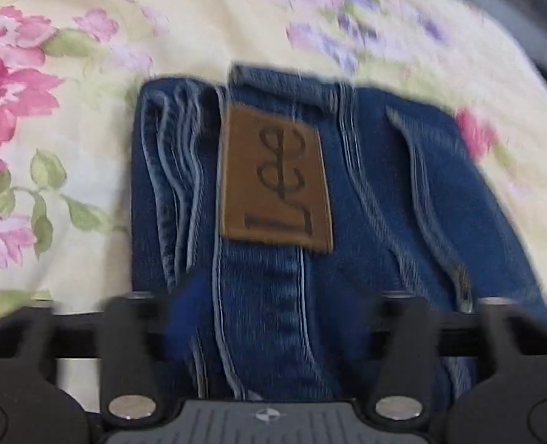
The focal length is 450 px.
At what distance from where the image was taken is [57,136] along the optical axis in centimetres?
20.7

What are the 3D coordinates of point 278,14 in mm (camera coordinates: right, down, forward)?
(5, -195, 394)

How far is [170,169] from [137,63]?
104mm

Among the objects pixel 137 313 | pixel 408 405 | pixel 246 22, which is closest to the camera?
pixel 408 405

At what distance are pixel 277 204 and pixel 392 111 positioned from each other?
0.386 ft

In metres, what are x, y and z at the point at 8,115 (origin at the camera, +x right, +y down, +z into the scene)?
(-0.135, -0.051, 0.197)

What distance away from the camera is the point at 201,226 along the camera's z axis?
0.19m

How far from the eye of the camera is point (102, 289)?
0.17m

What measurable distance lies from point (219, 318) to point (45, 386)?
10.8 cm

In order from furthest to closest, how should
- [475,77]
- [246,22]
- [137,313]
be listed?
[475,77] → [246,22] → [137,313]

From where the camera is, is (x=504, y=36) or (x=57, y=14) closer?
(x=57, y=14)

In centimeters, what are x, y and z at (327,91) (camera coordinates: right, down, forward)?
(3.2, -7.6, 25.8)

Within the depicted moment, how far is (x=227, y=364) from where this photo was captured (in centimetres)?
16.1

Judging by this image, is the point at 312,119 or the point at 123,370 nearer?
the point at 123,370

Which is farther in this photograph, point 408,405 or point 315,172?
point 315,172

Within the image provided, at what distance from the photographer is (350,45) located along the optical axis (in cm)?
41.8

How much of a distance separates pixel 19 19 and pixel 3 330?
0.25 meters

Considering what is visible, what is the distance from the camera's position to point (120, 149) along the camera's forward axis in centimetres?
22.2

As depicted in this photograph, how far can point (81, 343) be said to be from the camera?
8.7 centimetres

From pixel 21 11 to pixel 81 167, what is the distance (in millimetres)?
142

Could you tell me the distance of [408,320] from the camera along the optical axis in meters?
0.09

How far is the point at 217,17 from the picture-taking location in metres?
0.34

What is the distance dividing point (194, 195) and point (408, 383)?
0.15 metres
